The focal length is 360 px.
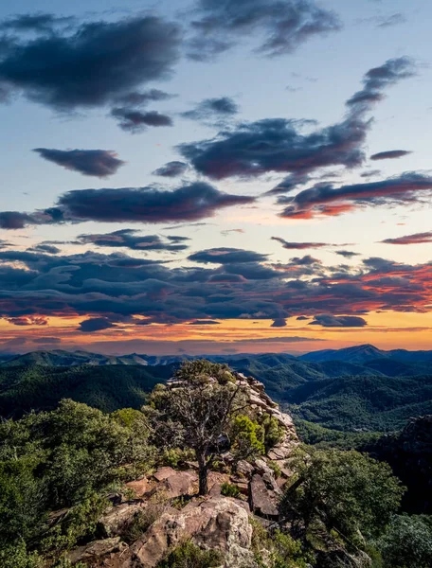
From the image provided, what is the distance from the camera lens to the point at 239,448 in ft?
186

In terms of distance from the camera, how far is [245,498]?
4434 centimetres

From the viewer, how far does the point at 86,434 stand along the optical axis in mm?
44406

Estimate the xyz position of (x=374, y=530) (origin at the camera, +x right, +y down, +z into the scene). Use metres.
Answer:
(18.14, 28.21, 40.62)

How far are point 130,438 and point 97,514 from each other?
16593mm

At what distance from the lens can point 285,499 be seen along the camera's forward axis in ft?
141

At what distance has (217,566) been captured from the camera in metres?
21.1

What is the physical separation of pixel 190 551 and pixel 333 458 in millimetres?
26719

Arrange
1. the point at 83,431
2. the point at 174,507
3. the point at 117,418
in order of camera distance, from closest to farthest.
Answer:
the point at 174,507 < the point at 83,431 < the point at 117,418

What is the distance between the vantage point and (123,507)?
1220 inches

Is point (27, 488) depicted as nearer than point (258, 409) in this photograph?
Yes

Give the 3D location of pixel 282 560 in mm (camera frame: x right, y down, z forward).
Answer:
(4848, 20113, 25797)

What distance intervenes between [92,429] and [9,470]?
10337 mm

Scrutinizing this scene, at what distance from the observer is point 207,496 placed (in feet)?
122

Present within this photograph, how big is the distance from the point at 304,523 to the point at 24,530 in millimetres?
29829

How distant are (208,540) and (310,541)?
22.1 meters

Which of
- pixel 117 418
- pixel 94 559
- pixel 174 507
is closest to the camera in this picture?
pixel 94 559

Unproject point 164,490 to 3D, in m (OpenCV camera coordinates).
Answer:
(-5.60, 22.44, 38.53)

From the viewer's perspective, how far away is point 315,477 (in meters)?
41.5

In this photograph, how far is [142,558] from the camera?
22.8 meters

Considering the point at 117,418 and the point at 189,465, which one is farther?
the point at 117,418

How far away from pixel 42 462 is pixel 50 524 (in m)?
10.4

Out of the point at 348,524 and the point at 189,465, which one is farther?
the point at 189,465
